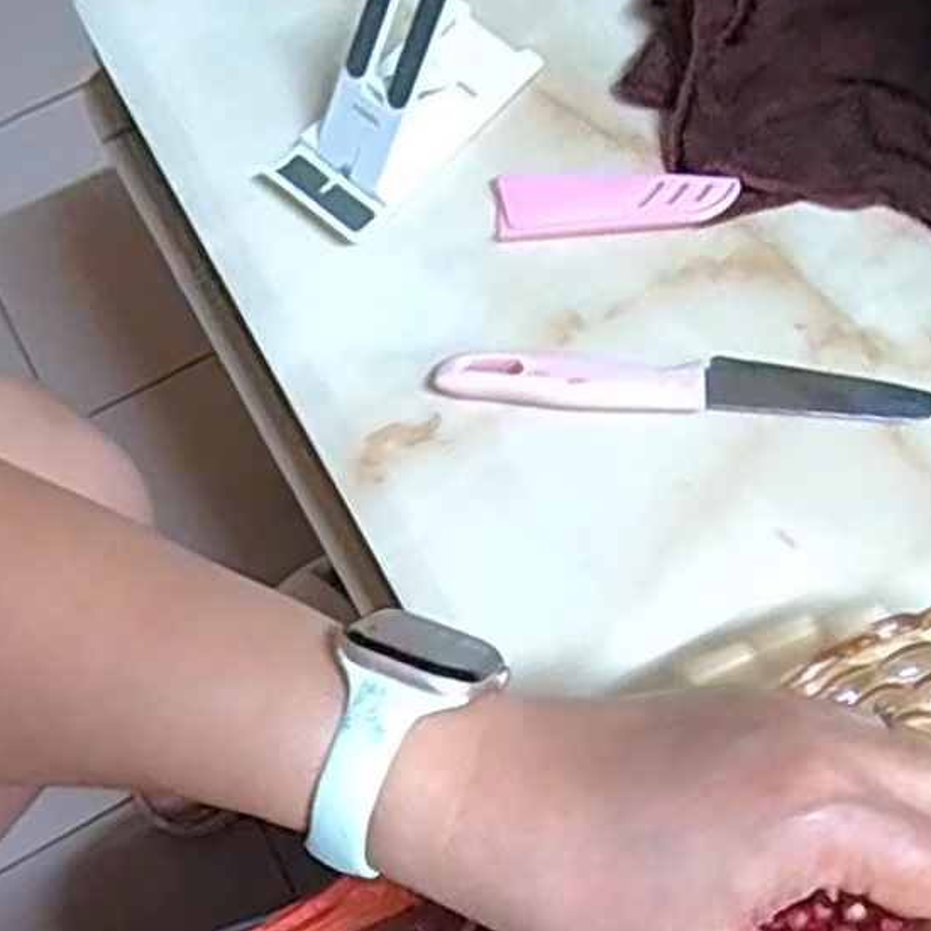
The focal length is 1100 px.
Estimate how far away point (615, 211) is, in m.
0.447
